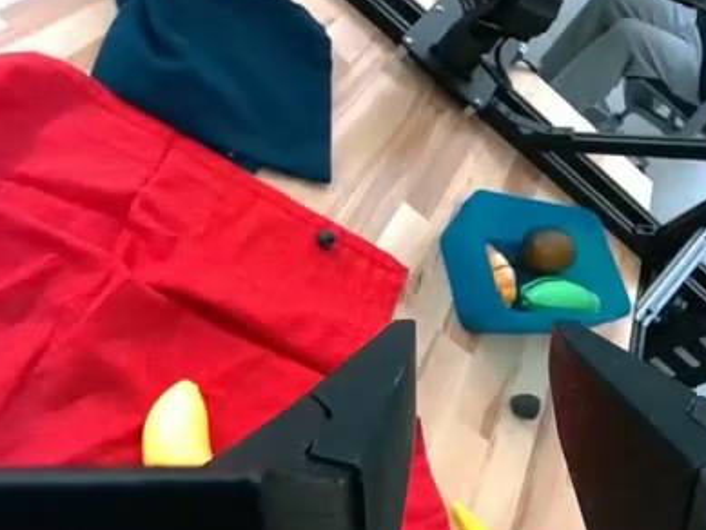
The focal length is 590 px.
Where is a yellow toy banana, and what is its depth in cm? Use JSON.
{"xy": [175, 432], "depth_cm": 34.6}
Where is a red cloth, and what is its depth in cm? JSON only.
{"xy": [86, 267], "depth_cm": 37.5}
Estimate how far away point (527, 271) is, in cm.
63.5
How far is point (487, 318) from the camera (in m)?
0.534
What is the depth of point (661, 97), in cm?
224.2
